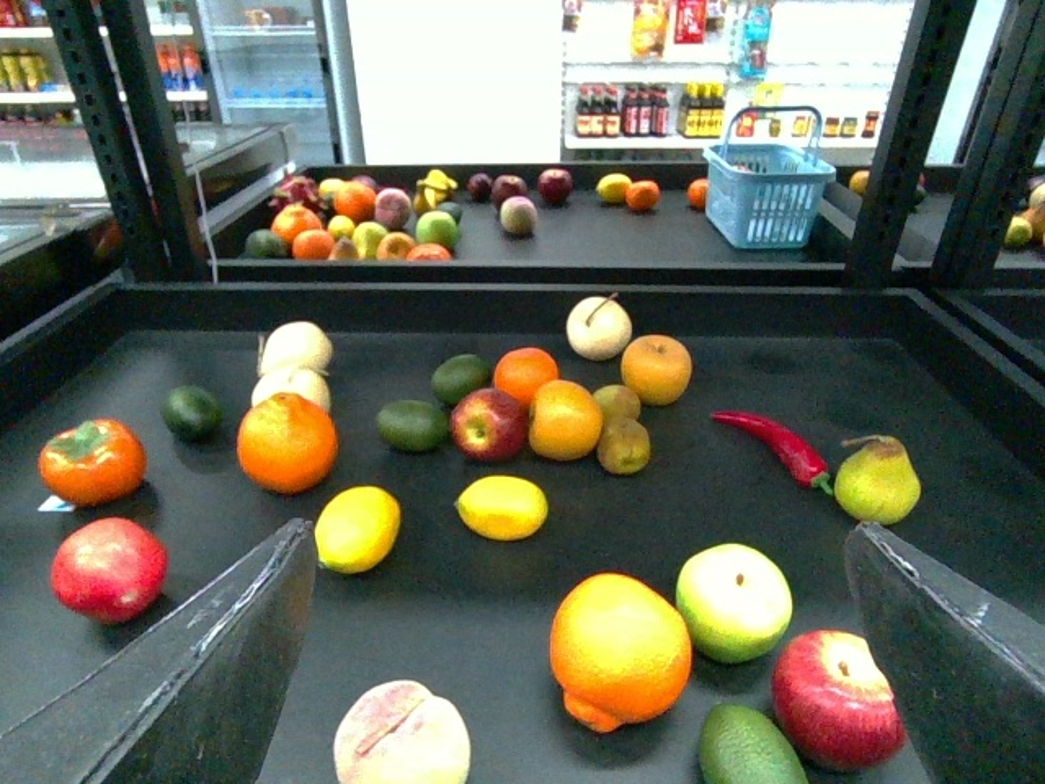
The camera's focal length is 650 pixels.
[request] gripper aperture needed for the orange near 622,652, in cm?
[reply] Close to 9.7 cm.
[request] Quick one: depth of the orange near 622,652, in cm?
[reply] That's 43.4 cm.
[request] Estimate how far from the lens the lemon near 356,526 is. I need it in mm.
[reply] The camera is 580 mm from the lemon near 356,526.
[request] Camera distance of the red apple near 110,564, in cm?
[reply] Maybe 50.4 cm.
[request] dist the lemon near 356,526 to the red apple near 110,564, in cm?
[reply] Close to 19.1 cm.
